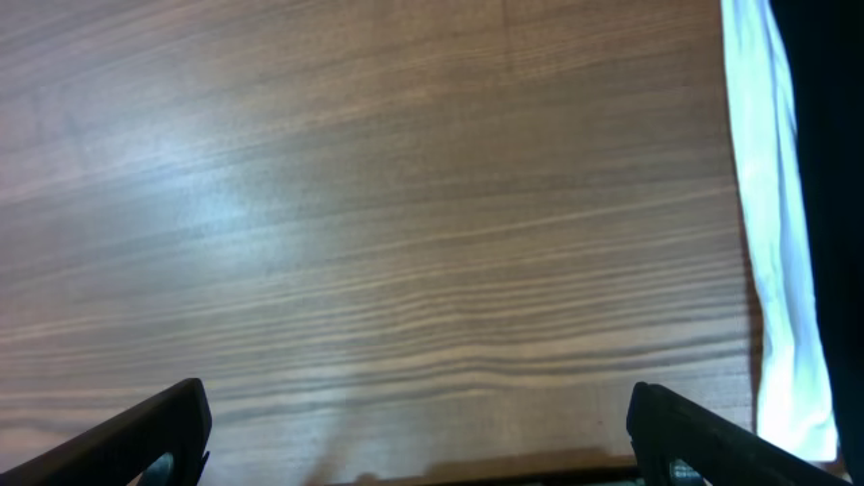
Q: Would moving the gripper 20 cm in its pointing direction leave it still before the black fabric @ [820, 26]?
A) No B) Yes
A: B
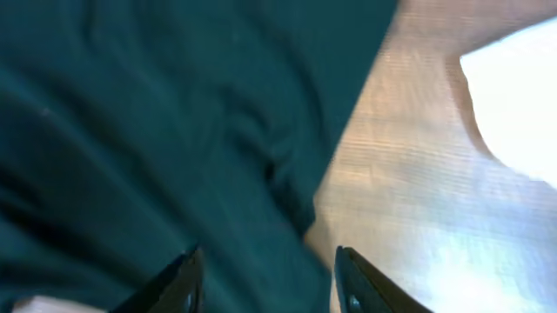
Q: Would moving the gripper 7 cm in its pointing direction leave it still before the fabric @ [178, 99]?
A) Yes B) No
A: A
